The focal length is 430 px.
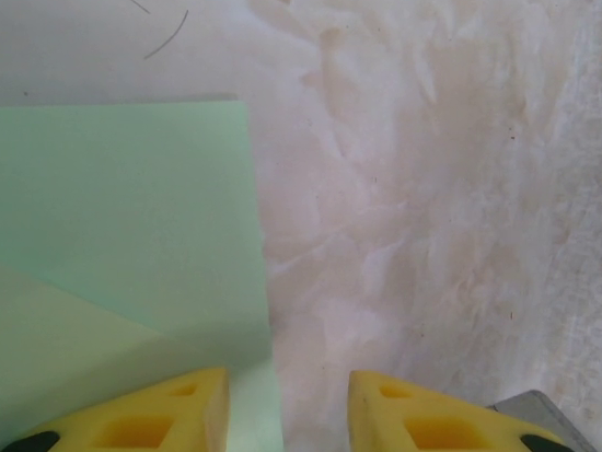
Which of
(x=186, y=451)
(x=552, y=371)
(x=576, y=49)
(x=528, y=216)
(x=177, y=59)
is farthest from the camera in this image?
(x=552, y=371)

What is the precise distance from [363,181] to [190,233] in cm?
5.7

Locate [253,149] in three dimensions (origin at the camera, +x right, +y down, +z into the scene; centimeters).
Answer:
(-1.1, -1.7, 9.6)

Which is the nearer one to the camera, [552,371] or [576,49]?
[576,49]

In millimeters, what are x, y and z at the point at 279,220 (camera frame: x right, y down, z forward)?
(-5, -1, 103)

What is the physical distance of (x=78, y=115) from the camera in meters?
0.07

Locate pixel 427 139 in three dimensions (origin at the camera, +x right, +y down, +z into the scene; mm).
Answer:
(43, -29, 147)

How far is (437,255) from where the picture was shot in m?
0.16

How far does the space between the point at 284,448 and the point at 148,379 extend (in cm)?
4.9

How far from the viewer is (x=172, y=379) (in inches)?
3.24

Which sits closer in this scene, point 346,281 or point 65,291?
point 65,291

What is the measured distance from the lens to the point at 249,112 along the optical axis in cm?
9.4

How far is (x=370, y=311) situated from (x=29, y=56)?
0.355 feet

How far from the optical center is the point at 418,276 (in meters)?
0.15

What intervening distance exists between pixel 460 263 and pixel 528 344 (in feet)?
0.36

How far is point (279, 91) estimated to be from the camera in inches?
3.90

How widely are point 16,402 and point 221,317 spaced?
0.04 meters

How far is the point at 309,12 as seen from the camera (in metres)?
0.10

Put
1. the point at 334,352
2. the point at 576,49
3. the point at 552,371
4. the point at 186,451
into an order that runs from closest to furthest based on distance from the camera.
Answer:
the point at 186,451 → the point at 334,352 → the point at 576,49 → the point at 552,371

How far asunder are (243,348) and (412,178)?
3.13 inches

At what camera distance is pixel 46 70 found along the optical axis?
6.5 cm

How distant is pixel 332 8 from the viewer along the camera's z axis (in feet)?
0.36

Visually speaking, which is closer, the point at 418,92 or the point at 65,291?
the point at 65,291
